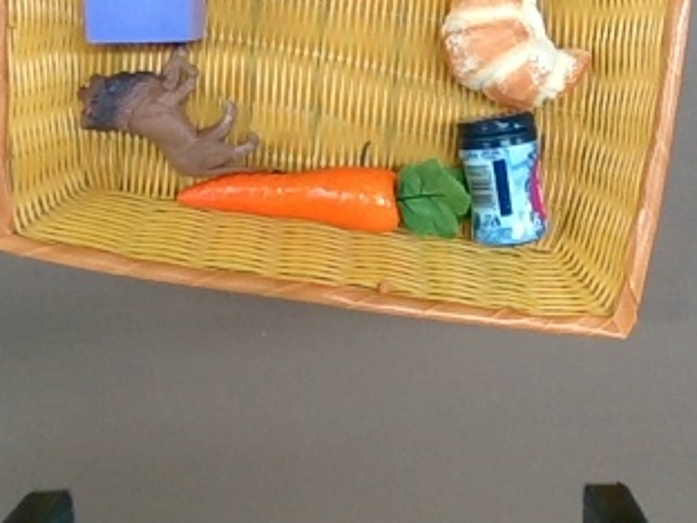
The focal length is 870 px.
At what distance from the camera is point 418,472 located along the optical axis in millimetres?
609

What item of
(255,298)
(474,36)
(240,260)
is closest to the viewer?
(474,36)

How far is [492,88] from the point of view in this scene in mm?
505

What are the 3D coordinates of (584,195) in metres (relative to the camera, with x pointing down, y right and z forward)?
(-0.042, 0.151, 0.546)

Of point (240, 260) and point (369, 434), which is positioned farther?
point (369, 434)

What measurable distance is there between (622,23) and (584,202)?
0.11 metres

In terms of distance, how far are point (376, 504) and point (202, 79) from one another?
31.2cm

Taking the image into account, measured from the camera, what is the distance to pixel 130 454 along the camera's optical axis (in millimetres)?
615

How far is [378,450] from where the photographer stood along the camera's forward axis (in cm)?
60.6

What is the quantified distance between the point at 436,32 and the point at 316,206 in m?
0.13

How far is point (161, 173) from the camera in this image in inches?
22.13

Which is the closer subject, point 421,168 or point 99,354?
point 421,168

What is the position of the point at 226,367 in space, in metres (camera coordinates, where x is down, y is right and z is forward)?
(0.071, -0.082, 0.598)

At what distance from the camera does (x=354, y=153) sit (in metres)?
0.56

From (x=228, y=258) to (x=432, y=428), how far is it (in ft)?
0.61

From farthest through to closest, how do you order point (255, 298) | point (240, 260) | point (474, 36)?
point (255, 298)
point (240, 260)
point (474, 36)

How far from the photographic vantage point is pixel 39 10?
505 mm

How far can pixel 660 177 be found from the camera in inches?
19.38

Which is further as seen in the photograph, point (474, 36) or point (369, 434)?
point (369, 434)

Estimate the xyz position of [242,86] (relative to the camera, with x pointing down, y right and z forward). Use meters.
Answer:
(-0.112, -0.068, 0.550)

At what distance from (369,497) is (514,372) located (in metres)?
0.13

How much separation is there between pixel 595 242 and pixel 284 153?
0.20 m

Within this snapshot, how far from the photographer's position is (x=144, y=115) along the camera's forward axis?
1.730ft
